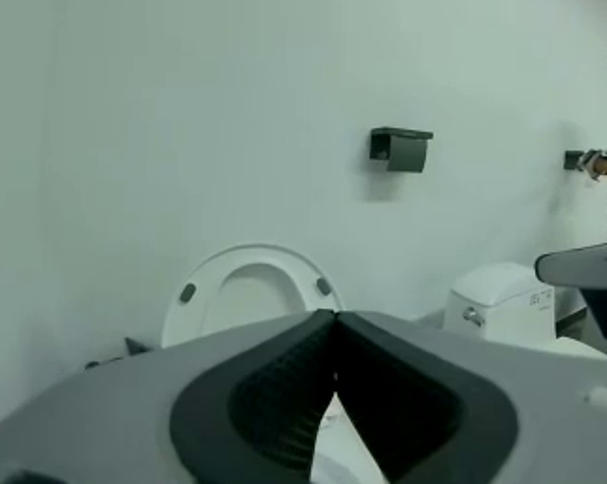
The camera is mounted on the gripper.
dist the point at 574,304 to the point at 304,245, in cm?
I get 182.5 cm.
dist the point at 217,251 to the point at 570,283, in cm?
I get 54.5 cm.
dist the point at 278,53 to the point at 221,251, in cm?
I get 60.9 cm.
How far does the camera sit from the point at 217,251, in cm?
That's 57.0 cm.
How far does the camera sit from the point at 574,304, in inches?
Approximately 55.3 in.
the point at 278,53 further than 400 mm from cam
Yes.
